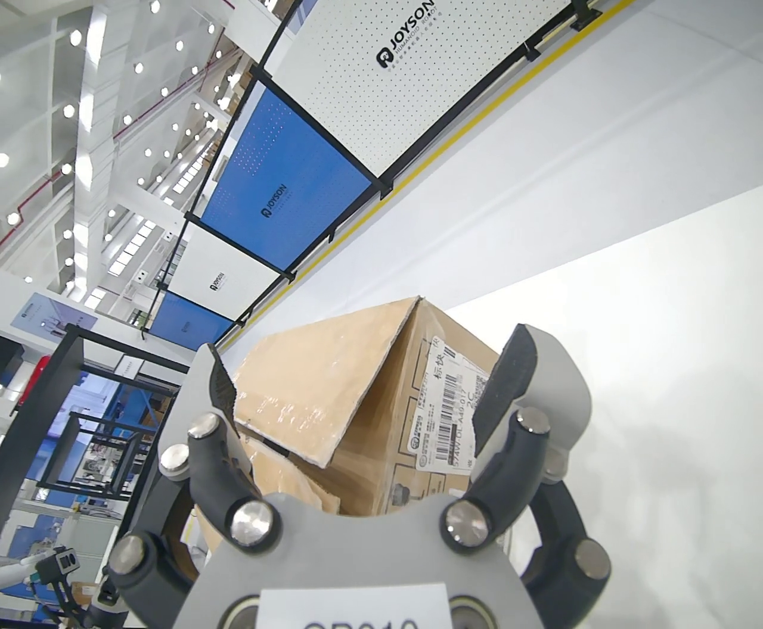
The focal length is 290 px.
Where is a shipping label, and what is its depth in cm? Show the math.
Pixel: (448, 416)
Edges: (436, 472), (458, 353)
Size in pixels = √((458 − 436)² + (472 − 353)²) = 121 px
Actual size ≈ 8.0 cm
Depth = focal length × actual size / size in pixels = 290 × 8.0 / 121 = 19.2 cm
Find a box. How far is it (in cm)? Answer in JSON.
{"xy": [369, 405], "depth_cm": 18.9}
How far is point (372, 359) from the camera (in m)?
0.185
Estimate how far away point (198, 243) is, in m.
2.764
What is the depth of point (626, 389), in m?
0.214
